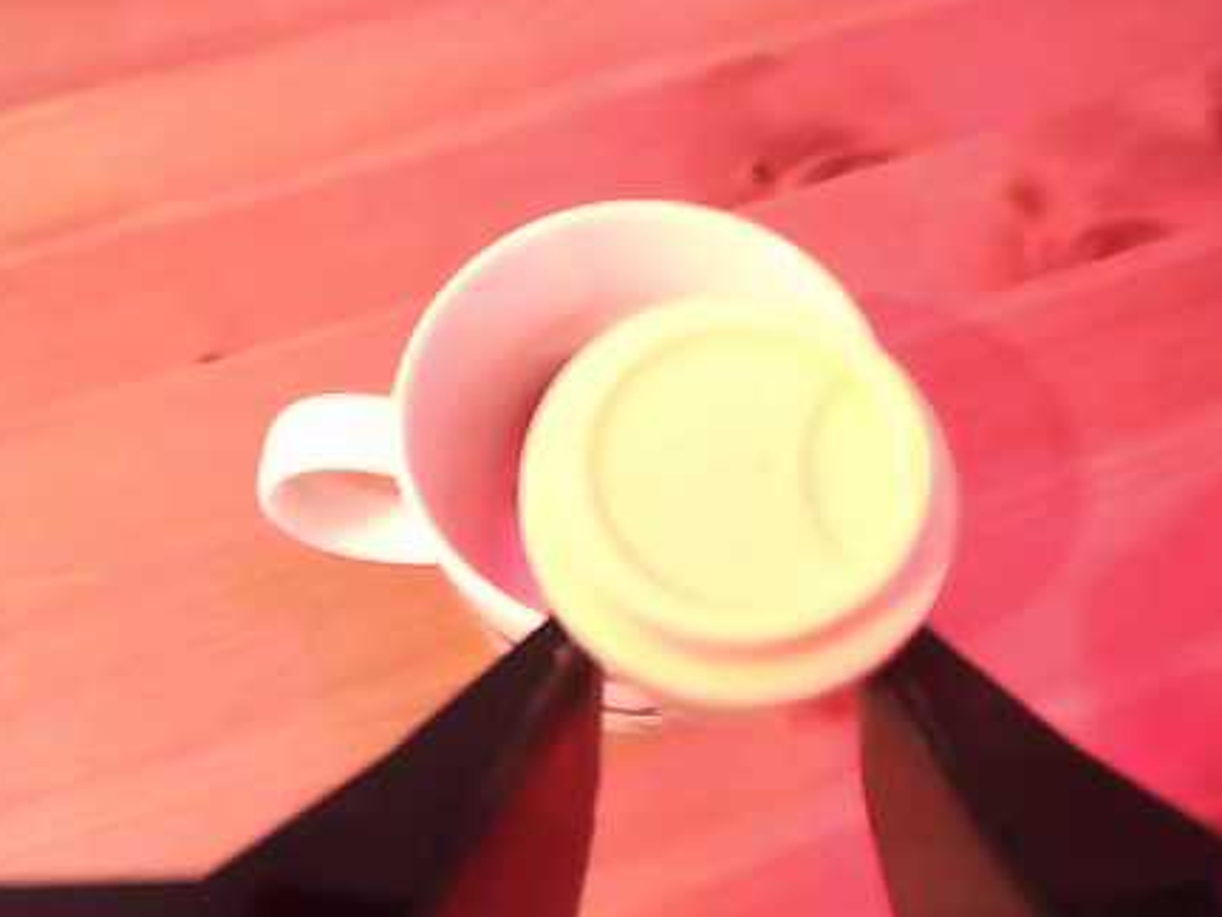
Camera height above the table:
26.7 centimetres
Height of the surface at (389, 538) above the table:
2.6 centimetres
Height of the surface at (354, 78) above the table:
0.0 centimetres
